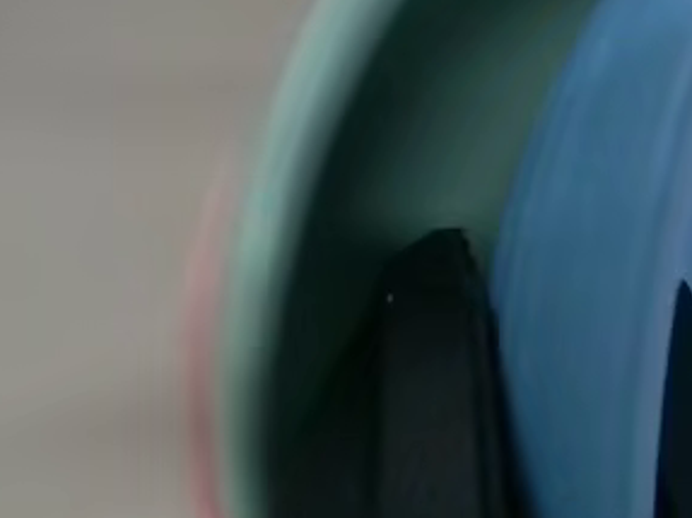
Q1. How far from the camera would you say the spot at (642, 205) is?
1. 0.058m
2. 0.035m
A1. 1

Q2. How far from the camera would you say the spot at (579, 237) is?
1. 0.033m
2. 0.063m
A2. 2

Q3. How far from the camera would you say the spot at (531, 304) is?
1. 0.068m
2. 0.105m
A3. 1

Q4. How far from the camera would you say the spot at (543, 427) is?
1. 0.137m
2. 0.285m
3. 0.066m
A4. 3

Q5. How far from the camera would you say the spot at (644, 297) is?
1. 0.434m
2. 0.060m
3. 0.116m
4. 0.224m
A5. 2

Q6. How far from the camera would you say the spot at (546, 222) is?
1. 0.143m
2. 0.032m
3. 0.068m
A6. 3

